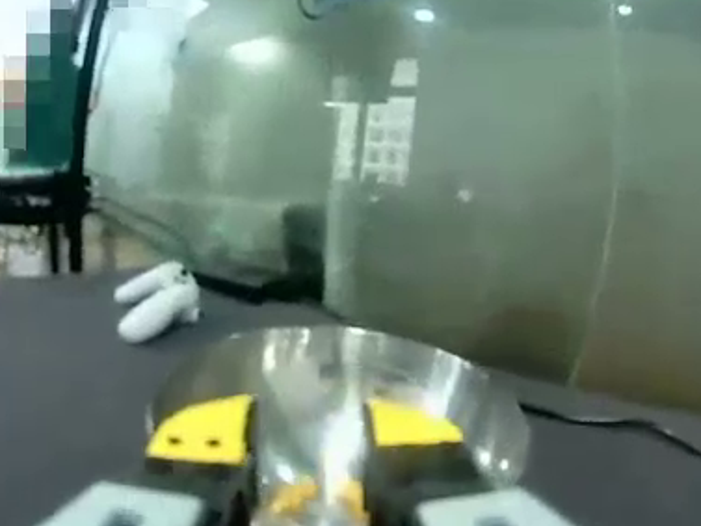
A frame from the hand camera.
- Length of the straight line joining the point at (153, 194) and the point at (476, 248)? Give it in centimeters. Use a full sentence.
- The real-world distance between the point at (153, 194) and the point at (476, 248) is approximately 99.3 cm.
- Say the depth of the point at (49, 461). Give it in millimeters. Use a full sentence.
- The range from the camera to the point at (49, 461) is 188 mm.
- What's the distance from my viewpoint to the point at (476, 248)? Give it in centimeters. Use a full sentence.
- The point at (476, 248) has a depth from the camera of 48.8 cm.
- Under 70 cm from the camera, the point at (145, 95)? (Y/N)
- N
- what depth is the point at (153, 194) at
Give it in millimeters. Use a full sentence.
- The range from the camera to the point at (153, 194) is 1087 mm.
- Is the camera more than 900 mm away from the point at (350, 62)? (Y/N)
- N
